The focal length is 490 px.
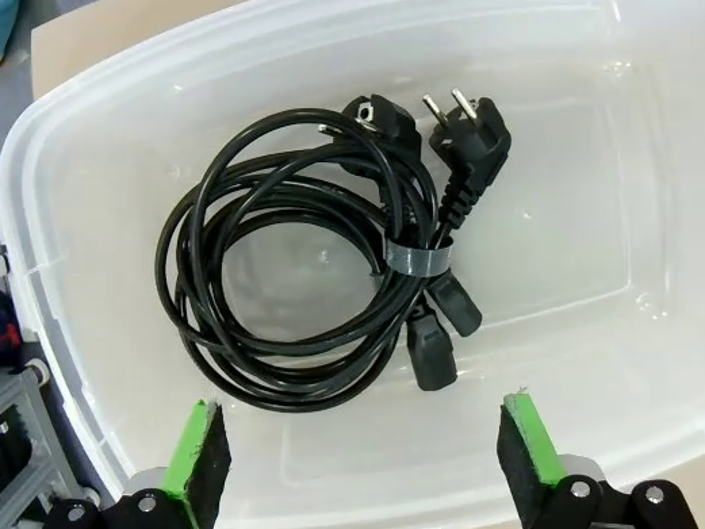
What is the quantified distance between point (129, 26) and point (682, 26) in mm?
295

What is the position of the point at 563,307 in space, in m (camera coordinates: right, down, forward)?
(0.124, 0.025, 0.270)

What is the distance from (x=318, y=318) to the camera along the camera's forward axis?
27.4cm

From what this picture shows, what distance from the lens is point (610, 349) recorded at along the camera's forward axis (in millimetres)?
257

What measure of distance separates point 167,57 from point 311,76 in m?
0.077

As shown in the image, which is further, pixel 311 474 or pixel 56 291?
pixel 311 474

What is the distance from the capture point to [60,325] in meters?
0.182

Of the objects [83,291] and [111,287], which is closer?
[83,291]

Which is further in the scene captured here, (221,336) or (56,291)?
(221,336)

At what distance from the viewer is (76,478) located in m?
1.340

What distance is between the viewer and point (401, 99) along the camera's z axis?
23.6cm

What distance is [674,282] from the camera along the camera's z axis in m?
0.250

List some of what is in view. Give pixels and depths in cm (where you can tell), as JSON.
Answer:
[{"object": "grey strap", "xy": [409, 257], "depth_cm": 20.7}, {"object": "big cable", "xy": [292, 275]}]

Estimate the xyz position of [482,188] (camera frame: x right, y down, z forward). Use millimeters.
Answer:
(61, -36, 223)

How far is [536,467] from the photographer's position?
0.334ft

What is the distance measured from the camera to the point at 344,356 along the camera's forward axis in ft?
0.886

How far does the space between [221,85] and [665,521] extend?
0.695 feet

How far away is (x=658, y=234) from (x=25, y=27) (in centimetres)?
155.4
